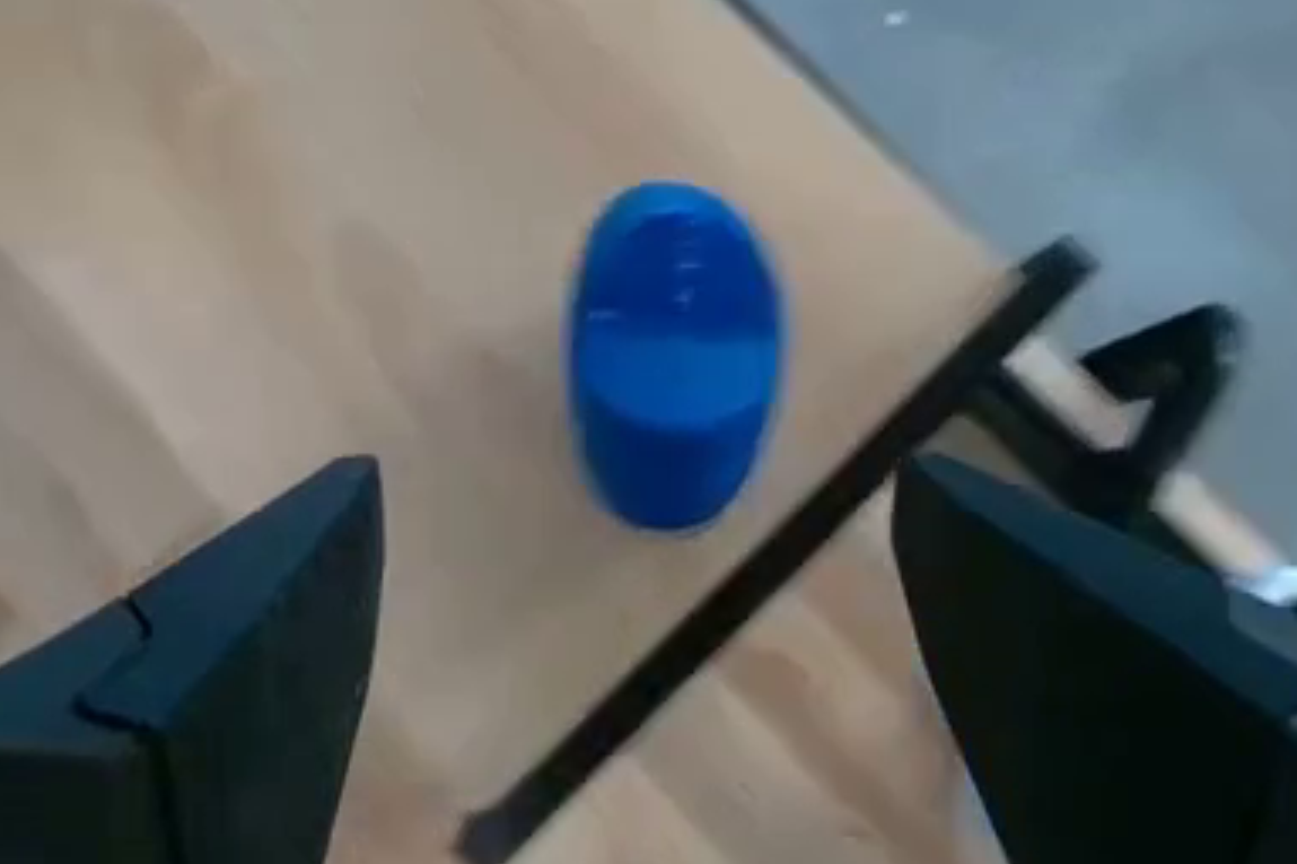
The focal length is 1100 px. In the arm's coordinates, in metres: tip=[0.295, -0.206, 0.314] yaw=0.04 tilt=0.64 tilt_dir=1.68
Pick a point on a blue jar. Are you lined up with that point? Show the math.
Blue jar: at (672, 350)
Where the gripper would land if lowered vertically: (634, 572)
Gap right in the image ≈ 0.006 m
Gap up in the image ≈ 0.035 m
Image right, in the arm's axes = (cos(yaw), sin(yaw)) = (cos(0.04), sin(0.04)) = (0.999, 0.040)
Image up, in the arm's axes = (-sin(yaw), cos(yaw)) = (-0.040, 0.999)
Move = gap right × image right + gap up × image up = 0.006 × (0.999, 0.040) + 0.035 × (-0.040, 0.999) = (0.005, 0.035) m
New position = tip + move = (0.295, -0.206) + (0.005, 0.035) = (0.300, -0.171) m
Length of the move = √(0.005² + 0.035²) = 0.035 m
Lined up (within 0.02 m)? 0.035 ≥ 0.02, so no
